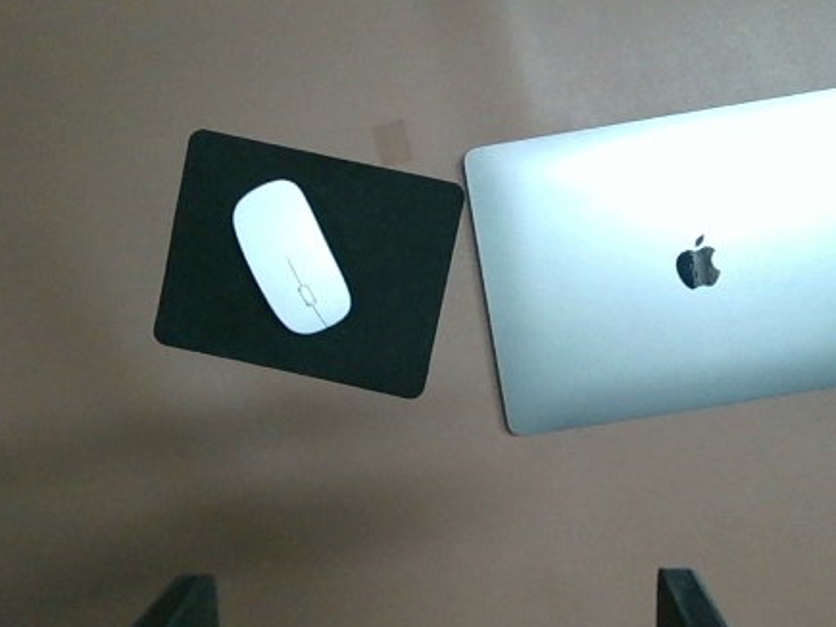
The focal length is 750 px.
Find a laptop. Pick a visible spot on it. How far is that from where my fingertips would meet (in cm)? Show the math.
Where the fingertips would meet: at (441, 588), depth ≈ 16.4 cm
Laptop: at (688, 260), depth ≈ 53.2 cm
Ahead = object depth − fingertip depth = 53.2 − 16.4 = 36.8 cm
Right of the fingertips ≈ 15.4 cm
Down from the fingertips ≈ -9.5 cm
Straight-line distance = √(ahead² + right² + down²) = √(36.8² + 15.4² + (-9.5)²) = 41.0 cm
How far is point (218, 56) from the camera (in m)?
0.536
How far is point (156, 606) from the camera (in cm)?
13.4
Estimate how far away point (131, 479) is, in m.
0.564
